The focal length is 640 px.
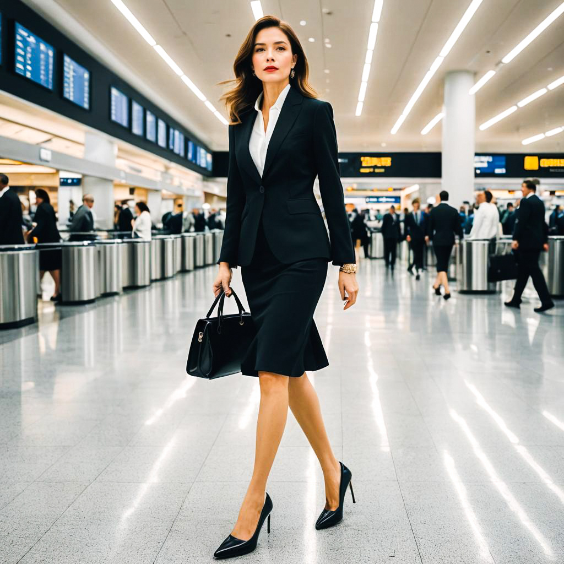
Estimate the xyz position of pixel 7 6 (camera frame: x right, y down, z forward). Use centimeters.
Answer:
(-359, -361, 833)

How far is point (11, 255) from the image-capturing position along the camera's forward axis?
6.66m

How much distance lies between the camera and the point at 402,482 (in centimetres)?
245

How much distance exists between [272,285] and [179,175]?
20.4 meters

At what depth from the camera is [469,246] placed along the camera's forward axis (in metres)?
10.2

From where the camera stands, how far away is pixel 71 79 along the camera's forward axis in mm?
10633

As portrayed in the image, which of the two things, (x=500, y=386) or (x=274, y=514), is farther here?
(x=500, y=386)

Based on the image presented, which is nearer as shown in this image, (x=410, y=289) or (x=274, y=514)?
(x=274, y=514)

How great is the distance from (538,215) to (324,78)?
789 cm

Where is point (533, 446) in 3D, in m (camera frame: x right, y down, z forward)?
(1.14, 0.75, 2.89)

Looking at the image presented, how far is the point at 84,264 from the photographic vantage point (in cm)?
863

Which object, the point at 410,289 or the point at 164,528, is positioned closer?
the point at 164,528

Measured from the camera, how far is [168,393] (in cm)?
390

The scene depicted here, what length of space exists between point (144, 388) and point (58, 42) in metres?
8.08

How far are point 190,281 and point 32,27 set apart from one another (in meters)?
5.29

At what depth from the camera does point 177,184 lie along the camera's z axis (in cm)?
2103

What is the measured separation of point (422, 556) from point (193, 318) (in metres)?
5.57

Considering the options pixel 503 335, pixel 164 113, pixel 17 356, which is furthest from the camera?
pixel 164 113

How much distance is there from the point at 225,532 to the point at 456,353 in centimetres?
351

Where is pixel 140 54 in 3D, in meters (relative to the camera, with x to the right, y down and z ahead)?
(-2.78, -4.48, 12.50)

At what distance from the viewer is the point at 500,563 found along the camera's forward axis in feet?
5.94

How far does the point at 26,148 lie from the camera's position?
9.17 meters

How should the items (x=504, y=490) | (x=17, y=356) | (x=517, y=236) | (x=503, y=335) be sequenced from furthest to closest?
(x=517, y=236), (x=503, y=335), (x=17, y=356), (x=504, y=490)
